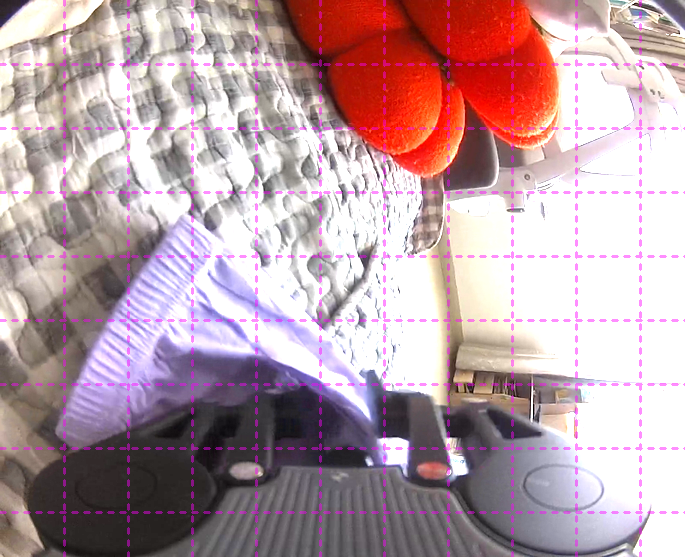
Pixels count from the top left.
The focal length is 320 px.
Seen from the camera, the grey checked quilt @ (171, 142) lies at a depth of 13.0cm.
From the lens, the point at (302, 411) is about 10.3cm away.
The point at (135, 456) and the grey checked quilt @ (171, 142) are 14.2cm apart.
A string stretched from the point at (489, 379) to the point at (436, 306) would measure 86.7cm.
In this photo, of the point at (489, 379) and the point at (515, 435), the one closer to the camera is the point at (515, 435).
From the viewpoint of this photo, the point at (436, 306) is 208.5cm away.
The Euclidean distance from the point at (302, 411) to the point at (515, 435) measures 6.8cm.
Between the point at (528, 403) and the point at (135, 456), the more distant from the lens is the point at (528, 403).
